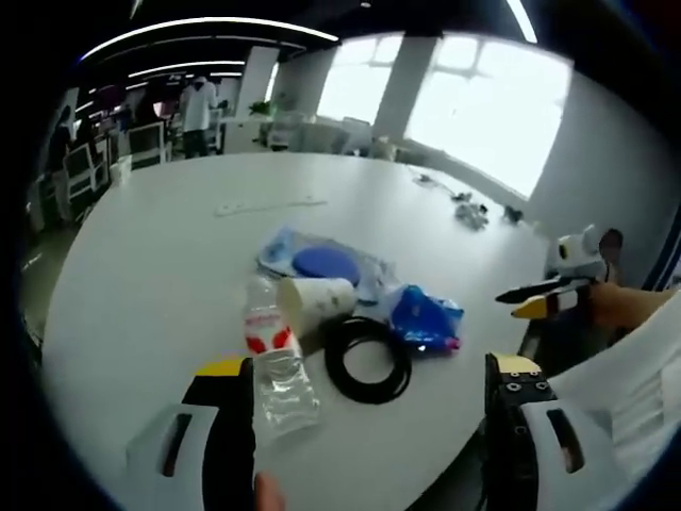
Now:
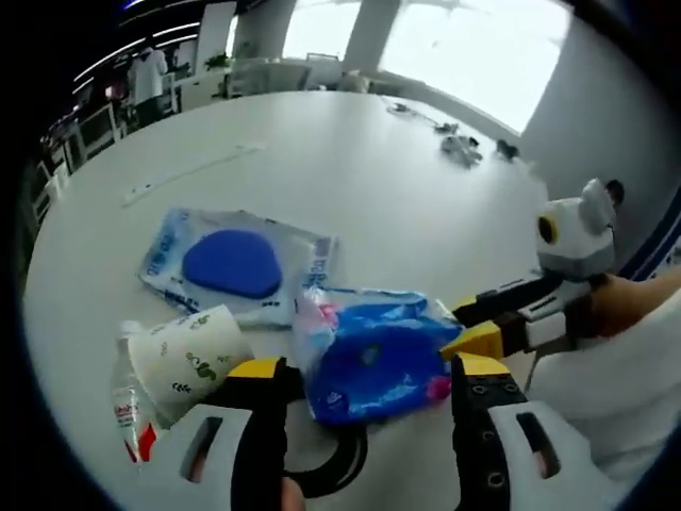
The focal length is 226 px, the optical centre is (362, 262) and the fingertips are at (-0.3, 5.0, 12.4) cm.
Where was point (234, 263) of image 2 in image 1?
[331, 266]
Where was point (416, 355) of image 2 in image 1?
[440, 321]
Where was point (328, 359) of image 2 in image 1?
[399, 306]
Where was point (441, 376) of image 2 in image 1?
[453, 338]
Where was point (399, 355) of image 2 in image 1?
[431, 318]
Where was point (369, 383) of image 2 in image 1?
[416, 327]
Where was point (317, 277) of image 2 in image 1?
[384, 279]
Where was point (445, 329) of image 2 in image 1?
[456, 310]
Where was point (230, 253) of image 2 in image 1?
[326, 260]
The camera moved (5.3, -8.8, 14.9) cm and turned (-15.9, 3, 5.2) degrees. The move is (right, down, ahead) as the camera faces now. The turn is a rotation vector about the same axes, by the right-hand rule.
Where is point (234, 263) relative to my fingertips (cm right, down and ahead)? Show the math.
In image 1: (331, 266)
Lens distortion: too large to triangulate
Estimated depth ≈ 19.6 cm
Right of the camera ≈ -12.6 cm
Down from the camera ≈ 0.1 cm
Offset = (right, down, depth) - fingertips = (-12.6, 0.1, 19.6) - (-0.3, 5.0, 12.4) = (-12.3, -4.9, 7.2) cm
Between the fingers? no
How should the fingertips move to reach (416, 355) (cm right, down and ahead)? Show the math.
In image 1: (440, 321)
Lens distortion: small
Without the rotation = (440, 321) rotated by (15.9, -3, -5.2) degrees = (427, 250)
Disparity in y = 250 - 355 = -105 px
Pixels from centre = 250 - 262 = -12 px
Depth = (focal length × move down - pixels from centre × move ahead) / disparity = (226 × (-8.8) - (-12) × 14.9) / (-105) = (-1988.8 - (-178.8)) / (-105) = -1810 / (-105) = 17.2 cm
Right of the camera ≈ 4.4 cm
Down from the camera ≈ 7.6 cm
Offset = (right, down, depth) - fingertips = (4.4, 7.6, 17.2) - (-0.3, 5.0, 12.4) = (4.7, 2.6, 4.8) cm
Between the fingers? no
